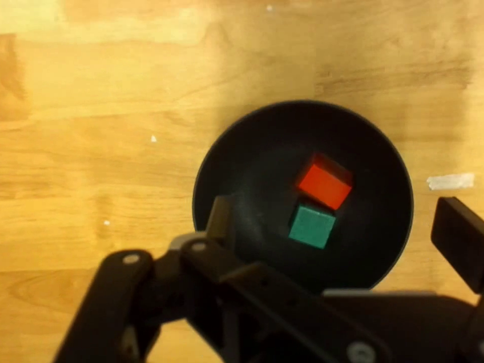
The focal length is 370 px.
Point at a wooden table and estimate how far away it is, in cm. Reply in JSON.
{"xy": [71, 166], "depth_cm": 36.0}
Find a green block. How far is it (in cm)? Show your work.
Position in the image: (312, 226)
Edges: (293, 220), (330, 233)
Size in the image = √((330 - 293)² + (233 - 220)²) = 39 px
True size ≈ 3.5 cm
Distance = focal length · true size / size in the image = 370 · 3.5 / 39 = 33.2 cm
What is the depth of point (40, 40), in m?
0.337
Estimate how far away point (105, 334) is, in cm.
7.9
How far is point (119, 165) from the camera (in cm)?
35.6
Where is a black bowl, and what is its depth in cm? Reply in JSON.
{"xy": [378, 201], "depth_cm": 32.5}
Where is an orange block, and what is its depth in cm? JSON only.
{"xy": [325, 186], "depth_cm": 31.2}
